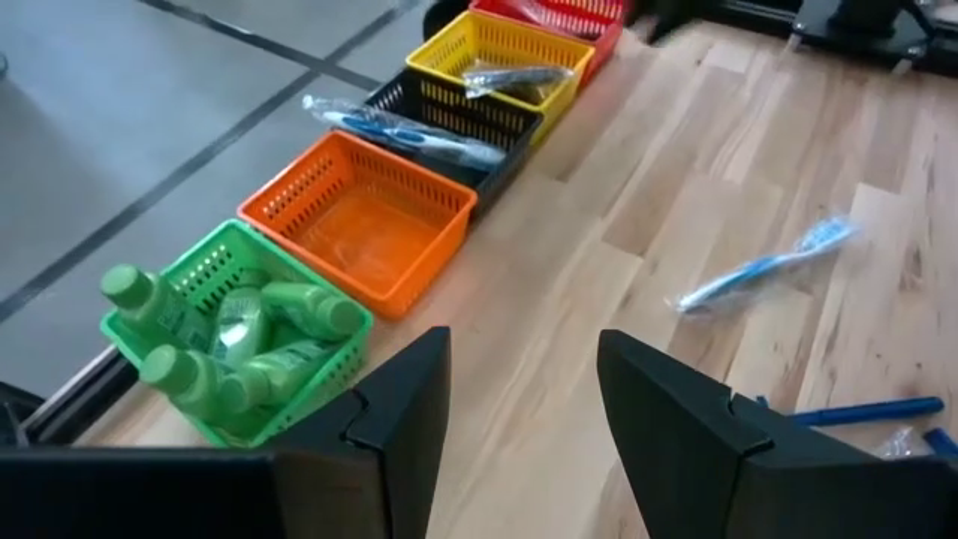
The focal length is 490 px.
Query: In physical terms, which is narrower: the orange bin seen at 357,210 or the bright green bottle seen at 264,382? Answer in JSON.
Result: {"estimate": "bright green bottle"}
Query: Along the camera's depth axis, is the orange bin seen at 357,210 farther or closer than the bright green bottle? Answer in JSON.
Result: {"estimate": "farther"}
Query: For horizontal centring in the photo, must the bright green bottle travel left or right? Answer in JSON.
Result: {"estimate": "right"}
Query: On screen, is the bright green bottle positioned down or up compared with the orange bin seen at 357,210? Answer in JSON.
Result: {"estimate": "down"}
